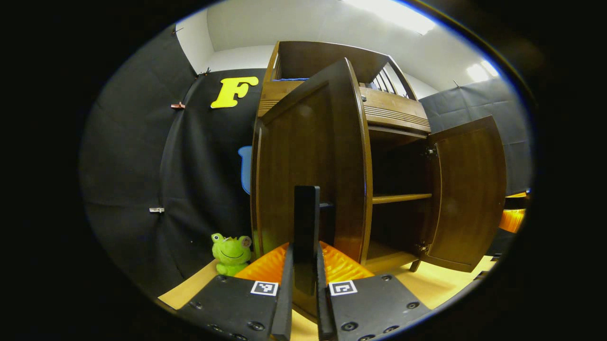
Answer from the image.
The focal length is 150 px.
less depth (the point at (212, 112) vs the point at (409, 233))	the point at (409, 233)
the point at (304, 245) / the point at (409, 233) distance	0.581 m
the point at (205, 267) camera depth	0.385 m
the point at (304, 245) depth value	0.115 m
